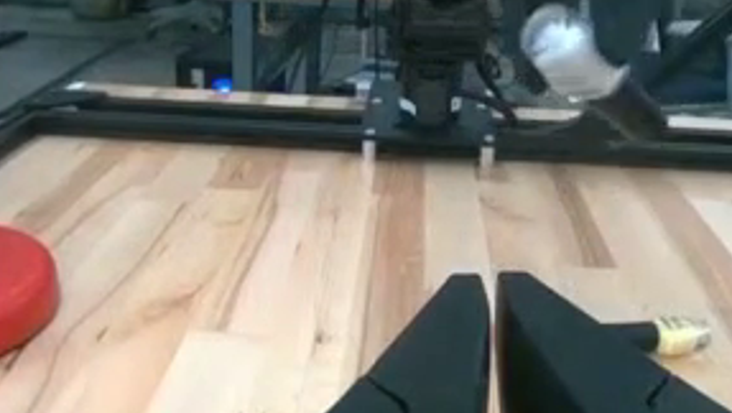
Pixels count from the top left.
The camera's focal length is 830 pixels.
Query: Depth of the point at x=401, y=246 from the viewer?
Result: 58.4 cm
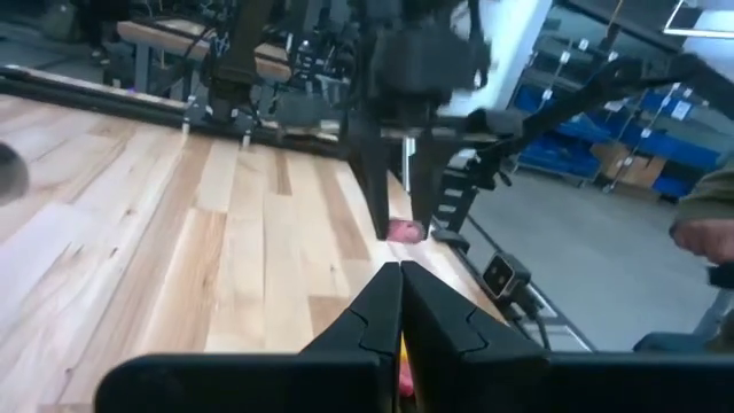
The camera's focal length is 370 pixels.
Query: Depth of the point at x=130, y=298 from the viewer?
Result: 30.8 cm
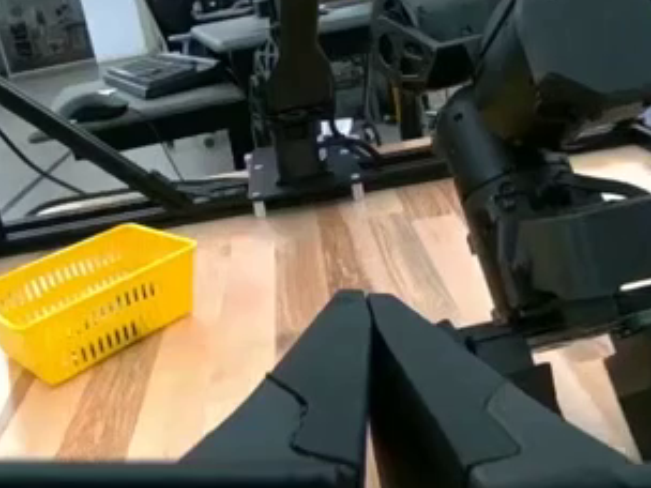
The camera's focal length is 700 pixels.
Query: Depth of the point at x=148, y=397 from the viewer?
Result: 45.5 cm
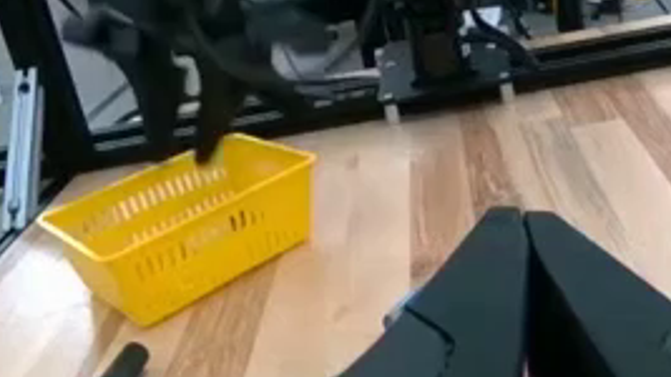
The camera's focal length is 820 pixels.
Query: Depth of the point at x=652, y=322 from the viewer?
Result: 7.0 cm
